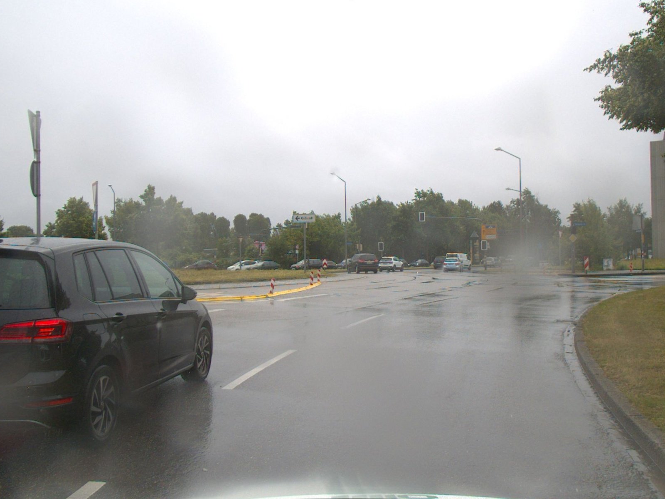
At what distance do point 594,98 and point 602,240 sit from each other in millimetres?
50858

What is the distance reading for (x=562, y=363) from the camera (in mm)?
9201

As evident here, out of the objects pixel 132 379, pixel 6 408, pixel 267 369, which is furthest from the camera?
pixel 267 369

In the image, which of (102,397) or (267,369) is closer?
(102,397)

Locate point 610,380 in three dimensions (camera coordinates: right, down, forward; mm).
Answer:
(3091, 1389, 7394)

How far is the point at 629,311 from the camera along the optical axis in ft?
49.0

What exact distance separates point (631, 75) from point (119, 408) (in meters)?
10.8

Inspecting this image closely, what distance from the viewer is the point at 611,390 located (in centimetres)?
693

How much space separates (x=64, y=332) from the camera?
470 cm

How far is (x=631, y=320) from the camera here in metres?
13.2

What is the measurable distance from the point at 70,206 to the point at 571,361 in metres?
79.2

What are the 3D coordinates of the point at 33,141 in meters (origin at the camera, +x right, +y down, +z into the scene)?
(-5.16, -1.78, 11.72)

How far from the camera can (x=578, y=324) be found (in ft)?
42.5

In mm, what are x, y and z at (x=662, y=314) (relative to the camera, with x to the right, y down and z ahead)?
(7128, 1340, 14336)

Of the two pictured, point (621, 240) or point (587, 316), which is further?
point (621, 240)

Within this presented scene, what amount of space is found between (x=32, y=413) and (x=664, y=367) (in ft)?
23.2

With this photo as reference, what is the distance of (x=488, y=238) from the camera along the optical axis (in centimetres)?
6948

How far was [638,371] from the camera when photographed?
301 inches

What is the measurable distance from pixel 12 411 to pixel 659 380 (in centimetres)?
632

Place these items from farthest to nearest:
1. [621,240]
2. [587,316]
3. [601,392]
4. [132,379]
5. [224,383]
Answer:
[621,240], [587,316], [224,383], [601,392], [132,379]

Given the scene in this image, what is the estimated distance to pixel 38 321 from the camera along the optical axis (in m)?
4.43

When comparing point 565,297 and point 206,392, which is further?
point 565,297

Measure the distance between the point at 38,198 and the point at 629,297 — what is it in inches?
608
